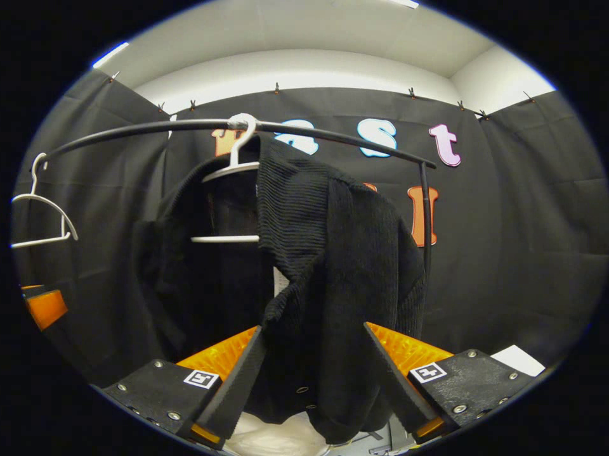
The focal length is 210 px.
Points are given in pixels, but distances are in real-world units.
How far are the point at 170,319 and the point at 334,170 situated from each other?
35.4 cm

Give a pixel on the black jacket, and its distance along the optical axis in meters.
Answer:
(337, 272), 0.198 meters

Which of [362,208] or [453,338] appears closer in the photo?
[362,208]

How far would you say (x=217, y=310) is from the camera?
294 millimetres

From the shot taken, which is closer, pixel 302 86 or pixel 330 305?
pixel 330 305

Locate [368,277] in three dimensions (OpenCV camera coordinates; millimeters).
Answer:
(64, 56, 189)

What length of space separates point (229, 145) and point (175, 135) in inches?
21.37

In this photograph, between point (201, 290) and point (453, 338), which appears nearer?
point (201, 290)

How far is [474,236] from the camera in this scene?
870 millimetres

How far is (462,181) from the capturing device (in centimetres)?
89.2

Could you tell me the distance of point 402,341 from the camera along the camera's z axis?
9.8cm

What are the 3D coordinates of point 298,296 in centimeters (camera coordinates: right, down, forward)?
(-0.5, 6.6, 16.5)

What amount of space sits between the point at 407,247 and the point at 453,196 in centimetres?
102.9

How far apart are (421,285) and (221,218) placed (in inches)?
11.24

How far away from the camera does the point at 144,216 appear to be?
3.023ft

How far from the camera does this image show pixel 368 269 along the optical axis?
0.191 m

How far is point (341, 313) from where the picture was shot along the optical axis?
0.190 metres

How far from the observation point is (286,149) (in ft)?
0.751
